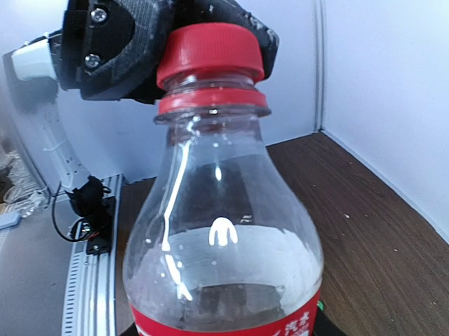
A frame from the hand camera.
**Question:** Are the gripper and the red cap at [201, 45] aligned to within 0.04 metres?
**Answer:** No

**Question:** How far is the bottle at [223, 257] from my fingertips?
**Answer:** Roughly 56 millimetres

